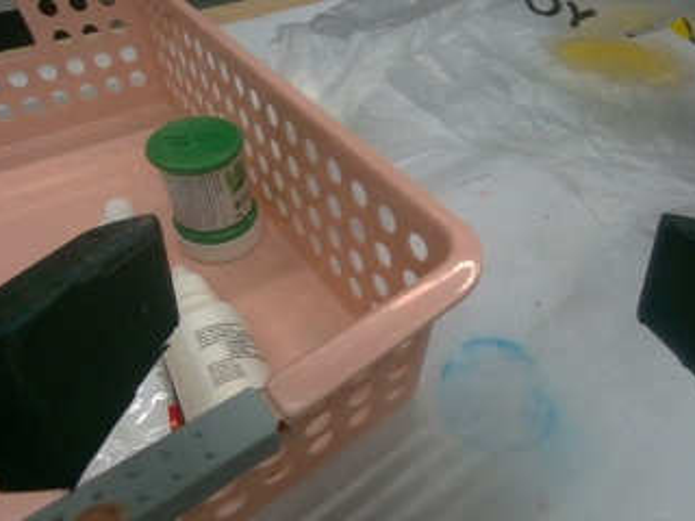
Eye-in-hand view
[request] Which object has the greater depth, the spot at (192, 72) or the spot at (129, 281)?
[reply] spot at (192, 72)
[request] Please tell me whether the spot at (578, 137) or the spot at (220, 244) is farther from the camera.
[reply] spot at (578, 137)
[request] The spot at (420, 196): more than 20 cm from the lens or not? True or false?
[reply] false
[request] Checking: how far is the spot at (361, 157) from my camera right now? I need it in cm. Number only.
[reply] 14.8
